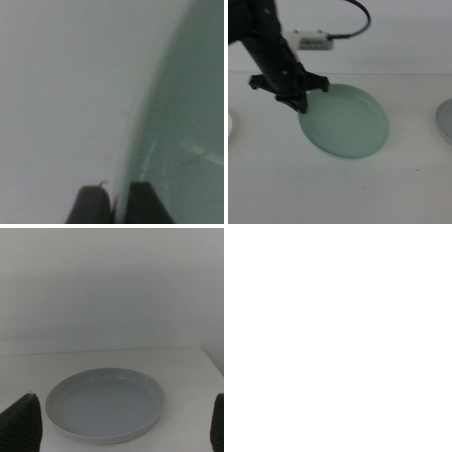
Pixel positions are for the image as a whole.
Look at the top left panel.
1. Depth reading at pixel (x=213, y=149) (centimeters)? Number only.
14.8
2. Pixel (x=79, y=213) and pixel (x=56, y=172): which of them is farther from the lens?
pixel (x=56, y=172)
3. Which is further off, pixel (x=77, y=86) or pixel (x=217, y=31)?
pixel (x=77, y=86)
